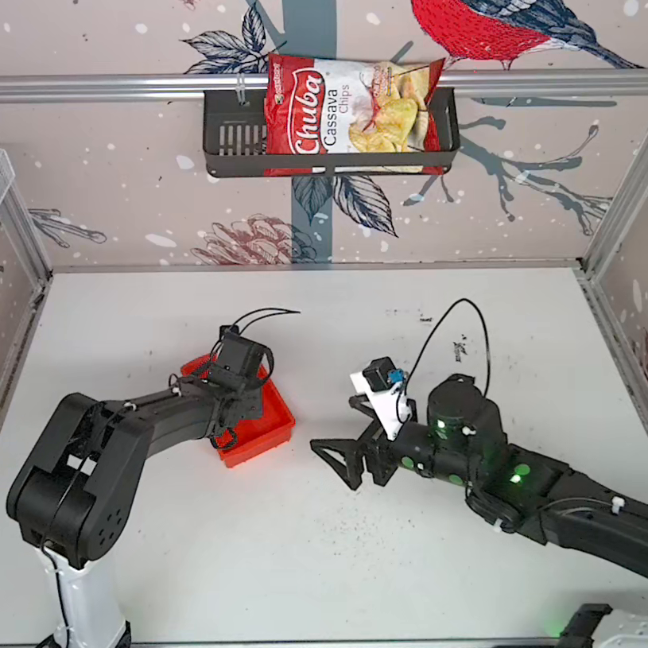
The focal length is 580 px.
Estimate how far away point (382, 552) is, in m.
0.86
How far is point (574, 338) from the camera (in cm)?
111.9
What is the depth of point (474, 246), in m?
1.24
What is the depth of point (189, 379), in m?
0.75
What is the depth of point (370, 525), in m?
0.88
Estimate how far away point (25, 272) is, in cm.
123.7
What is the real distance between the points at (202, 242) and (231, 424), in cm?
57.2
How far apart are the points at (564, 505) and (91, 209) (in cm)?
98.4
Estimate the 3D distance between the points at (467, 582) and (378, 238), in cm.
68.2
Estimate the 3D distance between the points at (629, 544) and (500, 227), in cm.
82.3
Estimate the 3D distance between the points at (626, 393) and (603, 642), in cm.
53.1
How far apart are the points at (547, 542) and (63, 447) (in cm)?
48.1
